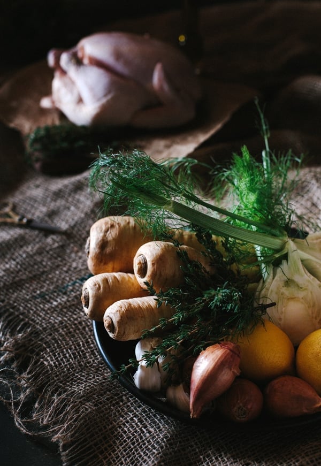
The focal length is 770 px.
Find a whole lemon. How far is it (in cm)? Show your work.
Location: (266, 353)
Opposite edges: (259, 382), (273, 323)
Apparent size = sqrt((273 - 259)^2 + (382 - 323)^2) = 61 px
Real size ≈ 6.0 cm
Distance from the camera = focal length * real size / apparent size = 770 * 6.0 / 61 = 75.7 cm
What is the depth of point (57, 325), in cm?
93.5
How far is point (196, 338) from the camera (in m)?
0.764
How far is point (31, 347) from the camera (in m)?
0.896
